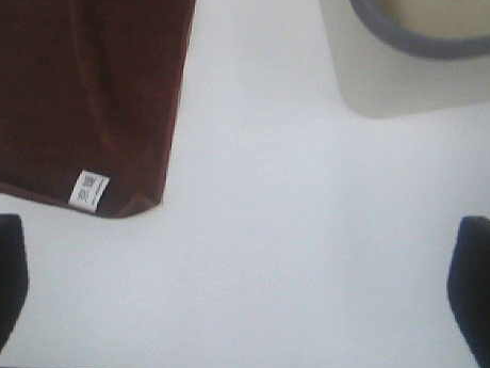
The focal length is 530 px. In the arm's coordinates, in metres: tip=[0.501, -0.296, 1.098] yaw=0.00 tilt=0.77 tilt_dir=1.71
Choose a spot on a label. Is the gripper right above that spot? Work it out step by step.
Label: at (91, 186)
Spot straight below the gripper: (282, 314)
Gap right in the picture ≈ -0.162 m
Gap up in the picture ≈ 0.105 m
Picture right, in the arm's axes = (cos(yaw), sin(yaw)) = (cos(0.00), sin(0.00)) = (1.000, 0.000)
Picture up, in the arm's axes = (-sin(yaw), cos(yaw)) = (0.000, 1.000)
Move = gap right × picture right + gap up × picture up = -0.162 × (1.000, 0.000) + 0.105 × (0.000, 1.000) = (-0.162, 0.105) m
Goal = tip + move = (0.501, -0.296) + (-0.162, 0.105) = (0.339, -0.191) m
Distance to move = √((-0.162)² + 0.105²) = 0.193 m
Lined up (within 0.02 m)? 0.193 ≥ 0.02, so no
